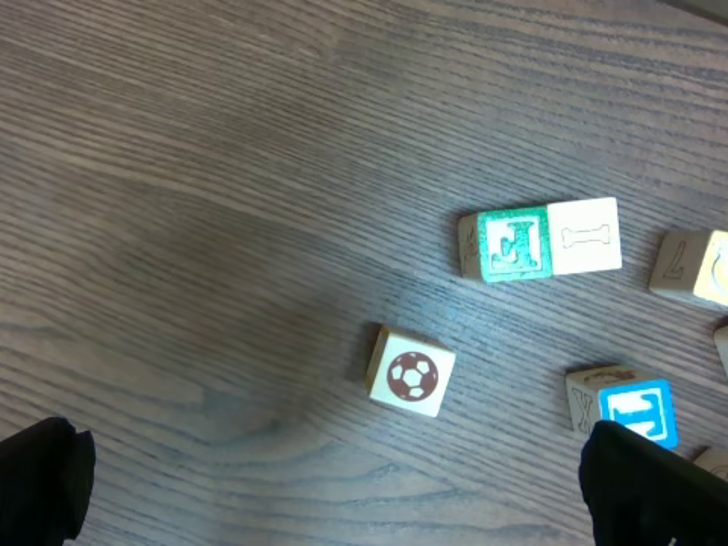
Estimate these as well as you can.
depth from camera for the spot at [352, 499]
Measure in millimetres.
Roughly 243 millimetres
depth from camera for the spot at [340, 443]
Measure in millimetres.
Roughly 242 millimetres
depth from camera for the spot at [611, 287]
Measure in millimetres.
Roughly 252 millimetres
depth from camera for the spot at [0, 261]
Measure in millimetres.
Roughly 227 millimetres
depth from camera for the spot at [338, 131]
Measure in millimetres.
Roughly 240 millimetres
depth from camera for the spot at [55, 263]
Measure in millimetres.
Roughly 229 millimetres
